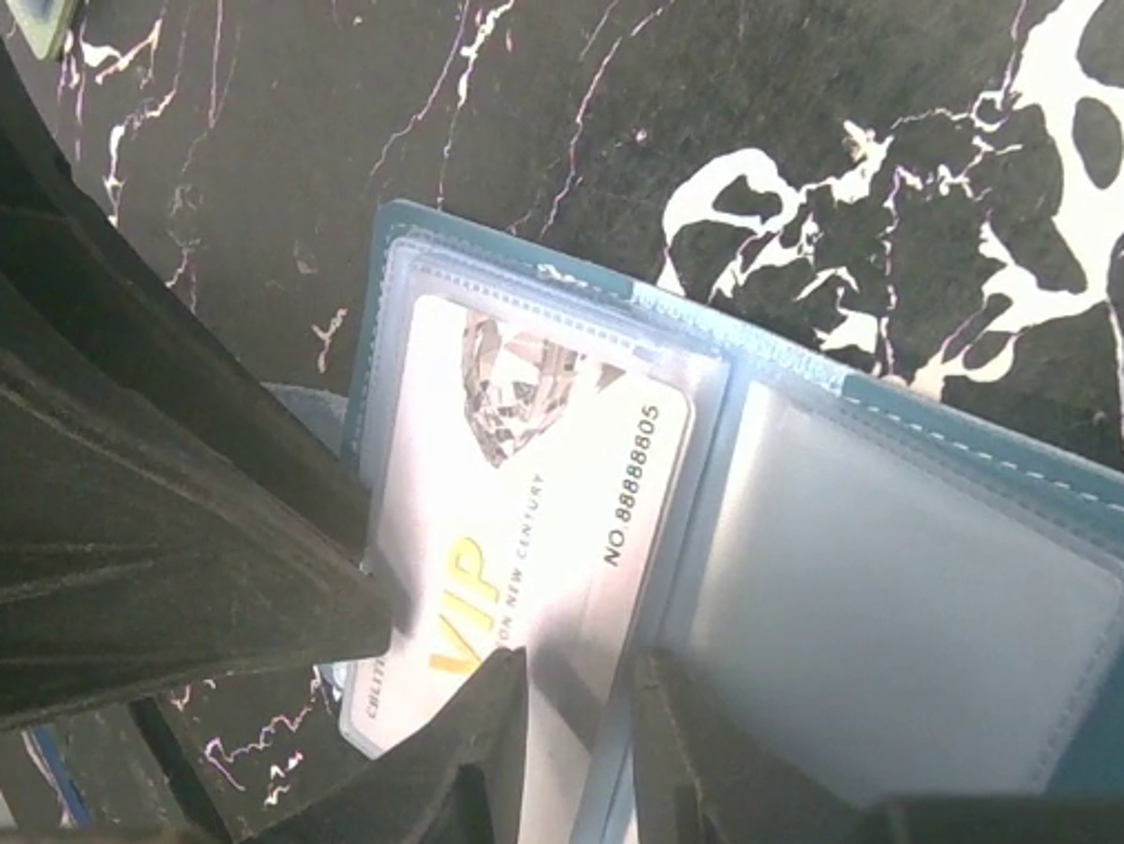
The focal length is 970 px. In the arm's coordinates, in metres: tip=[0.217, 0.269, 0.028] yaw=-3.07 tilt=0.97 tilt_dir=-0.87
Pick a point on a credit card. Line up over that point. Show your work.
Credit card: pixel (538, 434)
Where the gripper would land: (594, 660)
Gap right in the picture ≈ -0.009 m
Gap up in the picture ≈ 0.036 m
Picture right, in the arm's axes = (cos(yaw), sin(yaw)) = (cos(-3.07), sin(-3.07)) = (-0.997, -0.072)
Picture up, in the arm's axes = (-sin(yaw), cos(yaw)) = (0.072, -0.997)
Move = gap right × picture right + gap up × picture up = -0.009 × (-0.997, -0.072) + 0.036 × (0.072, -0.997) = (0.012, -0.035) m
New position = tip + move = (0.217, 0.269) + (0.012, -0.035) = (0.229, 0.234) m
Distance to move = √(0.012² + (-0.035)²) = 0.037 m
Lined up to begin with (within 0.02 m)? 0.037 ≥ 0.02, so no
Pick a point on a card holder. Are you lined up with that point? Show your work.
Card holder: pixel (971, 620)
Where the gripper would land: (594, 660)
Gap right in the picture ≈ 0.056 m
Gap up in the picture ≈ 0.014 m
Picture right, in the arm's axes = (cos(yaw), sin(yaw)) = (cos(-3.07), sin(-3.07)) = (-0.997, -0.072)
Picture up, in the arm's axes = (-sin(yaw), cos(yaw)) = (0.072, -0.997)
Move = gap right × picture right + gap up × picture up = 0.056 × (-0.997, -0.072) + 0.014 × (0.072, -0.997) = (-0.055, -0.018) m
New position = tip + move = (0.217, 0.269) + (-0.055, -0.018) = (0.162, 0.251) m
Distance to move = √((-0.055)² + (-0.018)²) = 0.058 m
Lined up (within 0.02 m)? 0.058 ≥ 0.02, so no
